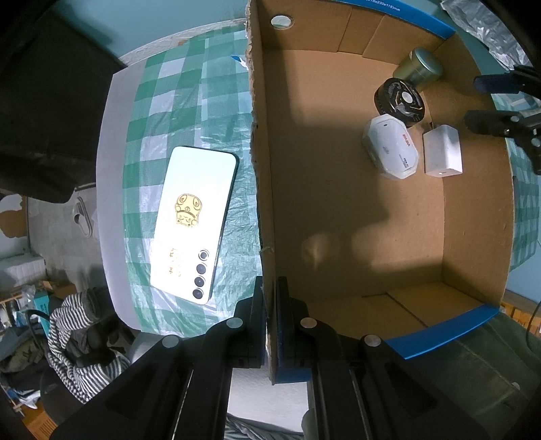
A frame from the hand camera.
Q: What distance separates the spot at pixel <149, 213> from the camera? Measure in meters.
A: 0.200 m
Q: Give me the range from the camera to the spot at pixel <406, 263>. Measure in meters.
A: 0.192 m
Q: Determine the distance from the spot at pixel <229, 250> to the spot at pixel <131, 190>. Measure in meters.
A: 0.137 m
